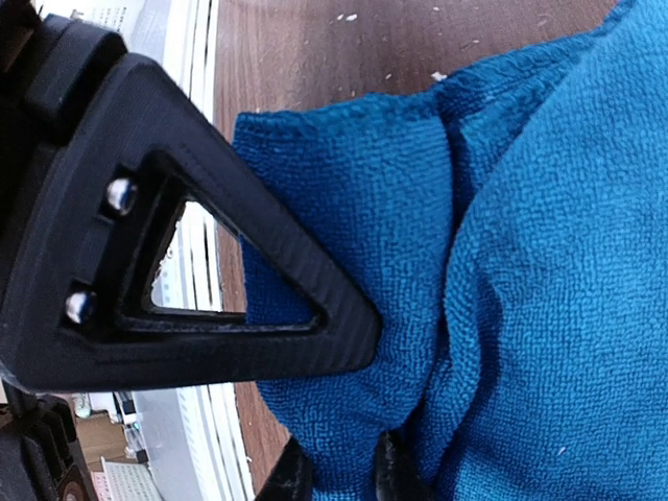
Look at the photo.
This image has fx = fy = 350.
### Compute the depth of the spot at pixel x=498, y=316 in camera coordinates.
~7.1 centimeters

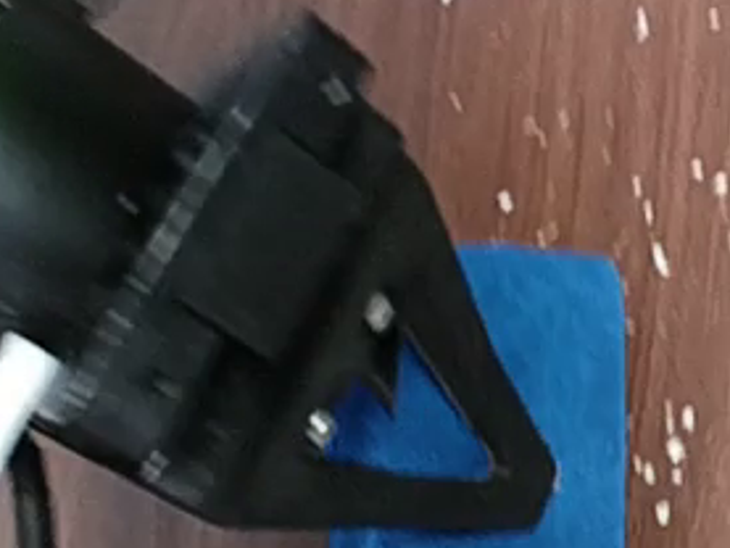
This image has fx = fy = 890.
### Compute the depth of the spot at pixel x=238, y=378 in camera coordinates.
~12.2 centimeters

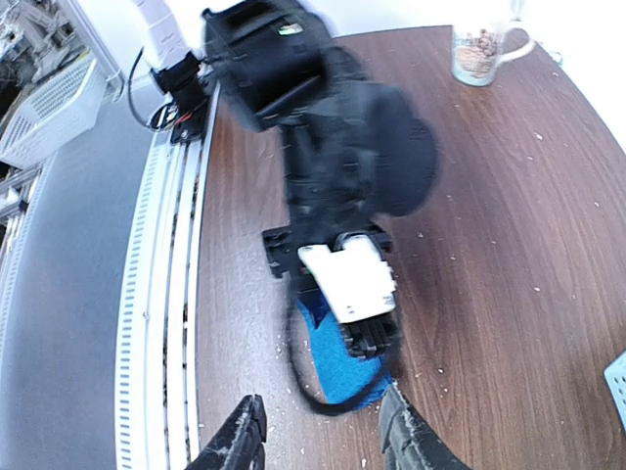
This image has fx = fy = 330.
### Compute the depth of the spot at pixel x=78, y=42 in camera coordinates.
~94.6 centimeters

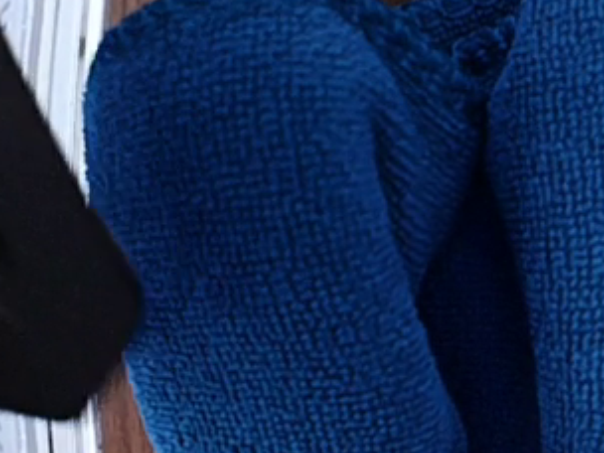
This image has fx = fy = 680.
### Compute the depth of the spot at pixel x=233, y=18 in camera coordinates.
~6.8 centimeters

